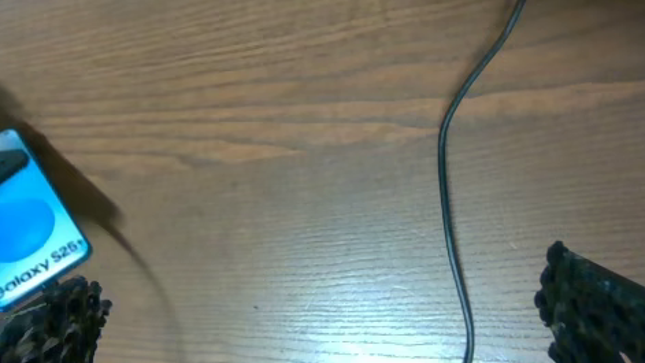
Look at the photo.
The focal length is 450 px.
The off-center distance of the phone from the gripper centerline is twenty-two centimetres to the left.
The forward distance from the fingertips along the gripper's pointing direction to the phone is twenty-one centimetres.
